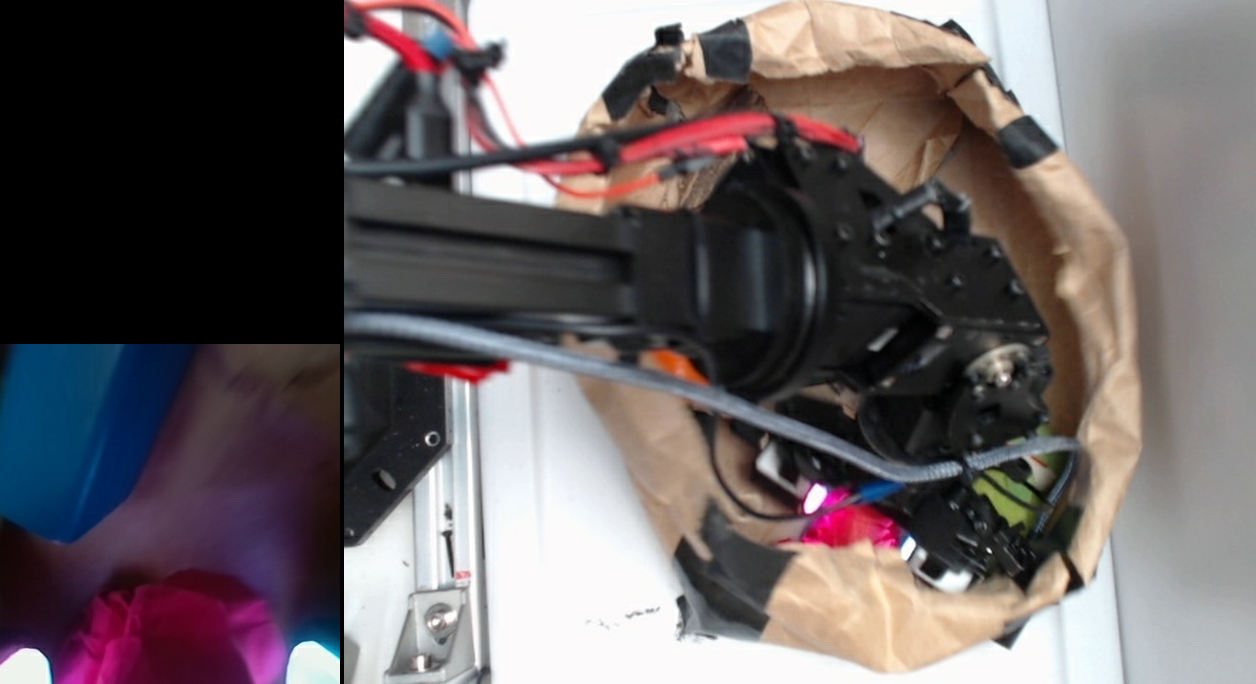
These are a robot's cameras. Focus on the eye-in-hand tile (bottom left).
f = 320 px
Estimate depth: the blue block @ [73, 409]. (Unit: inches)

1.5 inches

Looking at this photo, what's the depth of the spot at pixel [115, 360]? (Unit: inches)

1.4 inches

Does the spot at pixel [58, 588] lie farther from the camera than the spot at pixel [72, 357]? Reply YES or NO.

YES

